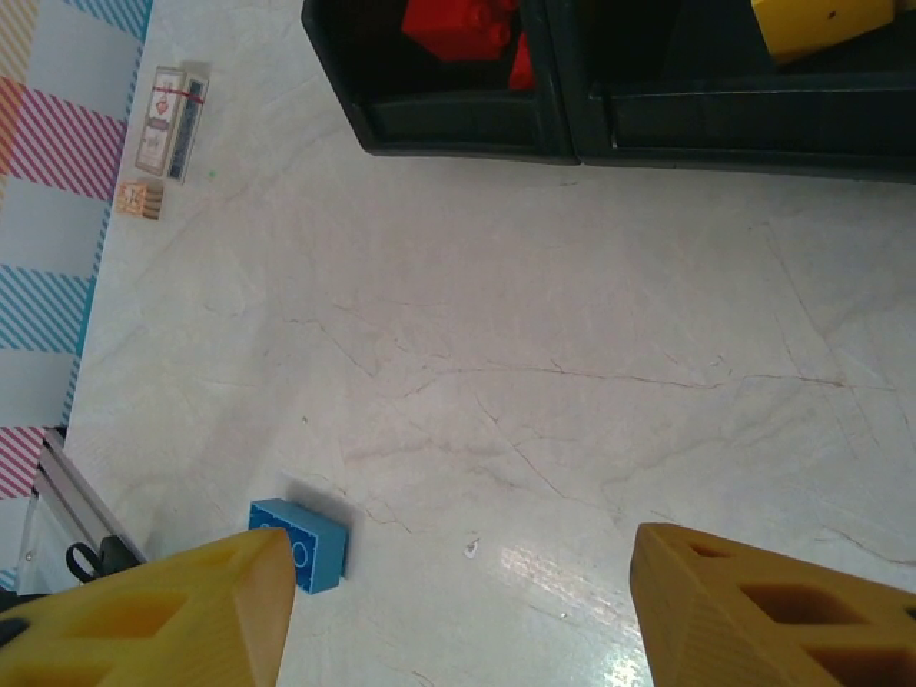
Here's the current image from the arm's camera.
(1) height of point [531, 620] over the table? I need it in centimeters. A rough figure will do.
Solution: ~0 centimeters
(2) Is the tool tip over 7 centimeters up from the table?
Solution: yes
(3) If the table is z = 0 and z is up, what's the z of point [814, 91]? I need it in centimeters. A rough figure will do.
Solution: ~5 centimeters
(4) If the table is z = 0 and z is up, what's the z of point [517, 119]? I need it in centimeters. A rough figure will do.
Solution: ~4 centimeters
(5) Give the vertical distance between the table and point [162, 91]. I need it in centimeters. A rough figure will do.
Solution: ~2 centimeters
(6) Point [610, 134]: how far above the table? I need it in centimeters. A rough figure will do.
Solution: ~4 centimeters
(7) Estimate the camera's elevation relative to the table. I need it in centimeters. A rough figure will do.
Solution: ~21 centimeters
